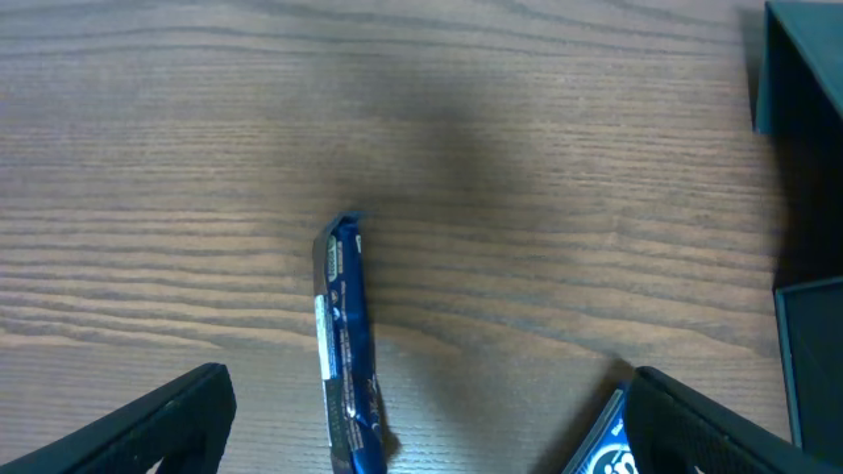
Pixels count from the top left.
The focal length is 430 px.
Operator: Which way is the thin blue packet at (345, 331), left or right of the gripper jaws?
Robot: left
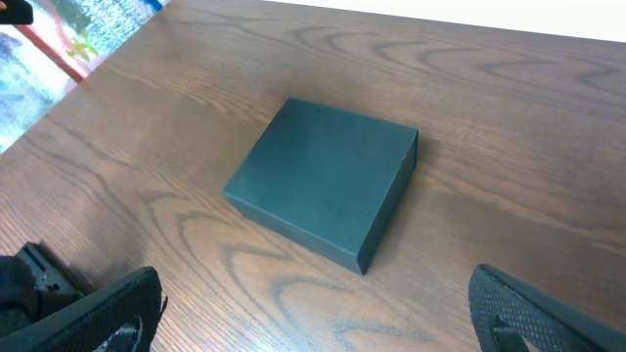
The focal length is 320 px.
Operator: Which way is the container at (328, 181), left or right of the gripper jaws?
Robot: right
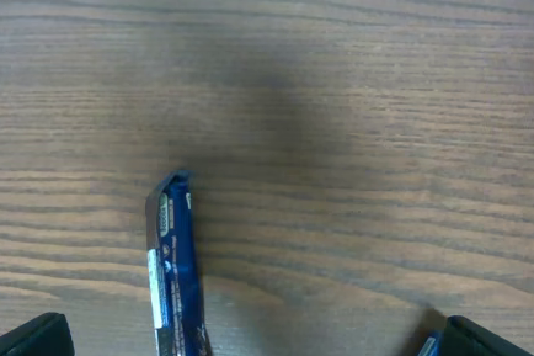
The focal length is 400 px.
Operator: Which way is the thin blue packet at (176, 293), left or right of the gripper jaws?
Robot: left
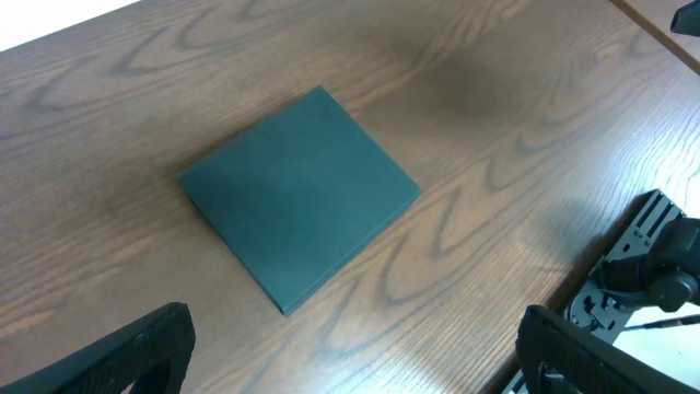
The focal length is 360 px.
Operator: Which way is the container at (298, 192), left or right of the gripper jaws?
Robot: left
